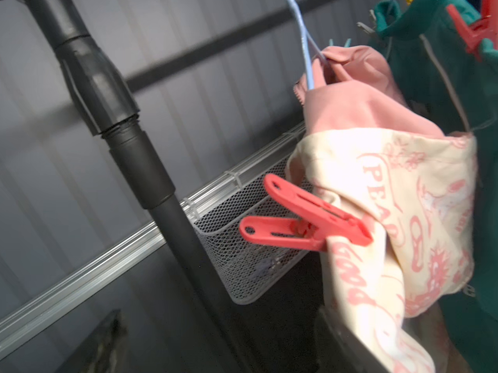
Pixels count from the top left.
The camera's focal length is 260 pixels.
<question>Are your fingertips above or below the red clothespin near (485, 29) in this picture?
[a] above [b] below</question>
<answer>[b]</answer>
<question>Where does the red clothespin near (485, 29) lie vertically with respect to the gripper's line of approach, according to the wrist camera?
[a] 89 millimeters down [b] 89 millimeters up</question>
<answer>[b]</answer>
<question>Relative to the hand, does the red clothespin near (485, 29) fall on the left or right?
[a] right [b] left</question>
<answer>[a]</answer>
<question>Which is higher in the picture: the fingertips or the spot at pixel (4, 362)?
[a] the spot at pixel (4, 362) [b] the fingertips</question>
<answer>[b]</answer>
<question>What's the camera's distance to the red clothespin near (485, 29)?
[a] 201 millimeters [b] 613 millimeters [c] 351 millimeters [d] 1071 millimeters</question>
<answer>[a]</answer>
